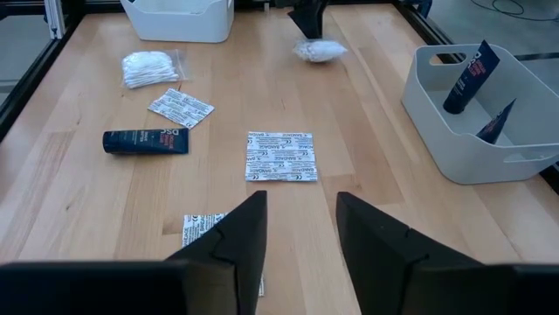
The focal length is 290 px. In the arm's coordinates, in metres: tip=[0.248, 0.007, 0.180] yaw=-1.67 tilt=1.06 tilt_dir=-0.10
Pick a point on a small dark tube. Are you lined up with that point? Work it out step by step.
Small dark tube: pixel (482, 65)
Going straight down, the gripper lands: below the picture
Offset right in the picture ~ 0.257 m
Offset up in the picture ~ 0.274 m
Picture right, in the arm's axes = (cos(yaw), sin(yaw)) = (cos(-1.67), sin(-1.67)) = (-0.099, -0.995)
Picture up, in the arm's axes = (-sin(yaw), cos(yaw)) = (0.995, -0.099)
Move = offset right * picture right + offset up * picture up = 0.257 * (-0.099, -0.995) + 0.274 * (0.995, -0.099) = (0.247, -0.283) m
Target = tip + move = (0.248, 0.007) + (0.247, -0.283) = (0.495, -0.276) m
Distance to move = sqrt(0.247**2 + (-0.283)**2) = 0.376 m
Lined up (within 0.02 m)? 0.376 >= 0.02, so no
